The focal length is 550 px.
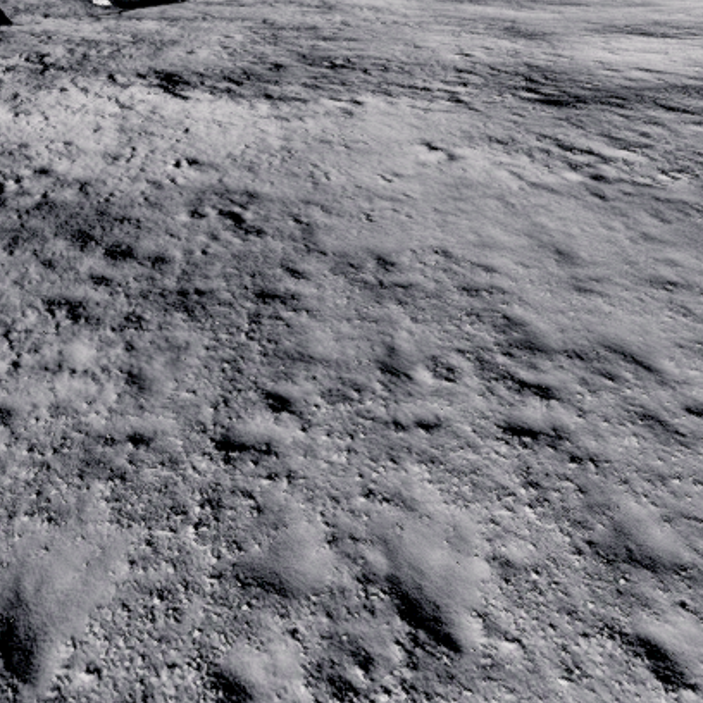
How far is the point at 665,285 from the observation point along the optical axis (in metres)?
11.0

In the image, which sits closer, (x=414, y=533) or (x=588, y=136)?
(x=414, y=533)

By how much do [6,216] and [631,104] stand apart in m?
24.7

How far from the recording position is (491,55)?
35.0 metres

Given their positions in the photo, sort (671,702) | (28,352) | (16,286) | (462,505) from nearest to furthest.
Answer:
(671,702), (462,505), (28,352), (16,286)

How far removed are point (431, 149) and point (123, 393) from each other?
14.2 meters

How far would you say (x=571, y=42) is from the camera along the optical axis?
3823 cm

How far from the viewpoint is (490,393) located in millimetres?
8551

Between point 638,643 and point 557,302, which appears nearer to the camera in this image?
point 638,643

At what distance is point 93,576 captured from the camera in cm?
647

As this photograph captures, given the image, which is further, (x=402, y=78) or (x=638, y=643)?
(x=402, y=78)

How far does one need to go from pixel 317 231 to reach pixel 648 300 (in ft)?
25.3

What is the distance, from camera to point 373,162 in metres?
17.9

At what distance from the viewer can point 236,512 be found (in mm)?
7034

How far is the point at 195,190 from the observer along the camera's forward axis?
16271 millimetres

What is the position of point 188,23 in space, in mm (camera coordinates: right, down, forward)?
(-14338, -29416, 49920)

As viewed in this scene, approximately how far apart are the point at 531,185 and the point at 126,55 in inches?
1241

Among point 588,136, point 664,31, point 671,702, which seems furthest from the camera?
point 664,31

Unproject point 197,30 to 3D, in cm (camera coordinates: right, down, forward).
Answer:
(-1264, -2683, 4646)

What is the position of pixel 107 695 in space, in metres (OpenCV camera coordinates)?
(-2.25, 3.21, 5.46)

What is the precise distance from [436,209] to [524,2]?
6054 centimetres

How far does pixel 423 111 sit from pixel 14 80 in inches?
864

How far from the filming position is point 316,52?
3712 centimetres
